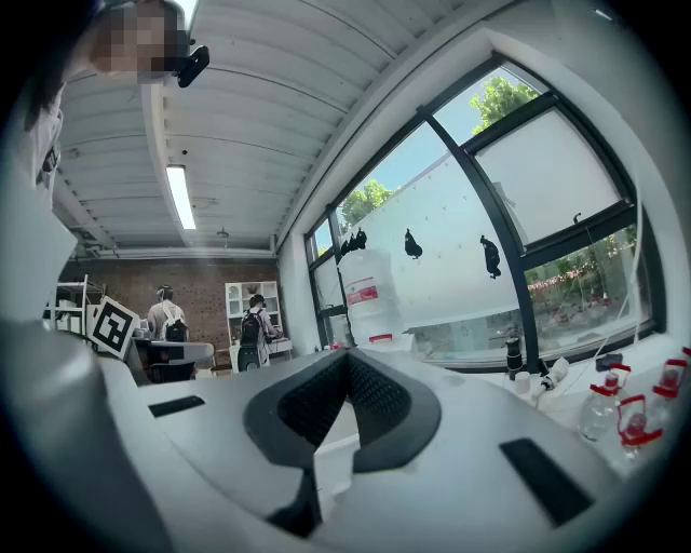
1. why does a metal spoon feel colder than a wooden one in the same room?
Metal conducts heat away from your hand faster than wood, even though both are at the same temperature.
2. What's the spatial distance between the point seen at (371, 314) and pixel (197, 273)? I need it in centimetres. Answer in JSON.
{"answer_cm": 388}
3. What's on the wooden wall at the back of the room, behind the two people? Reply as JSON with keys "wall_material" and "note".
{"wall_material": "brick", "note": "The back wall isn't wooden, it's brick; a white cabinet with shelves stands against it."}
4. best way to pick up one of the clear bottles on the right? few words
Grip it by the red handle
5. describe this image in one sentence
A fisheye wrist-camera view over a gripper with dark textured fingers in a bright workshop, with large windows and clear bottles on the right, two people with backpacks at the back, and a person with a blurred face at upper left.
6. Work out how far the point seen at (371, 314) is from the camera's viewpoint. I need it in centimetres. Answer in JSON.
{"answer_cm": 72}
